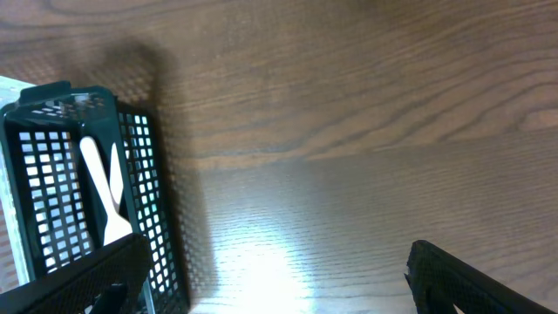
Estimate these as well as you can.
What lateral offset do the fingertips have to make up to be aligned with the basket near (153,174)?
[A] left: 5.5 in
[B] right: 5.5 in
[A]
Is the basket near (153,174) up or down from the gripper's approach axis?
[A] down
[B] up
[A]
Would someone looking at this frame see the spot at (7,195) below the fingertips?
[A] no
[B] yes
[A]
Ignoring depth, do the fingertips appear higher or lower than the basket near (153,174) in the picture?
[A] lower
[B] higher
[A]
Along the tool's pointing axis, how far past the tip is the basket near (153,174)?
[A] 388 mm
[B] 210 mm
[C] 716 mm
[B]
